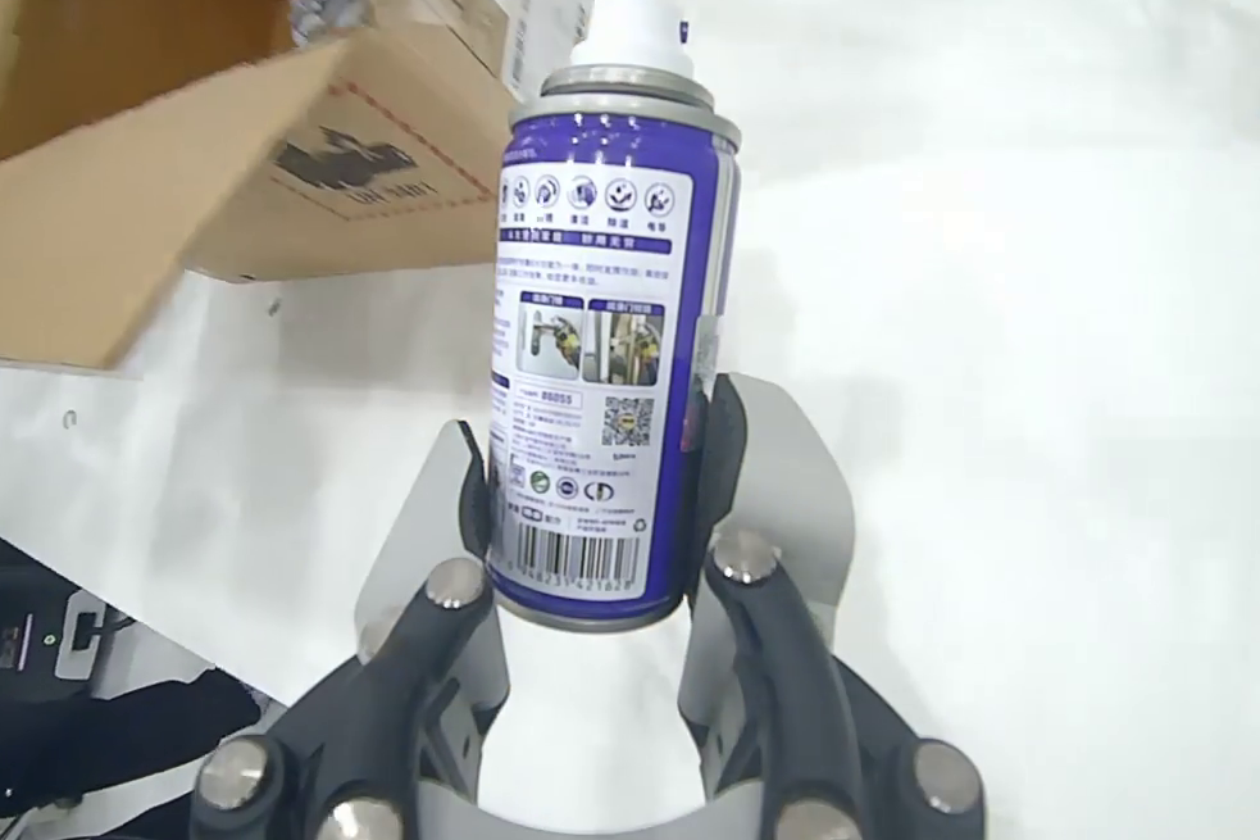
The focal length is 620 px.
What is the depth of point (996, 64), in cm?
25.2
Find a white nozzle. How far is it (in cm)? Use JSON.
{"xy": [632, 17], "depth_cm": 9.8}
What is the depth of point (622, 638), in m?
0.285
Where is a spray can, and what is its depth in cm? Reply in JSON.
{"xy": [621, 172], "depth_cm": 9.1}
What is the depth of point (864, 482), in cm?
25.2
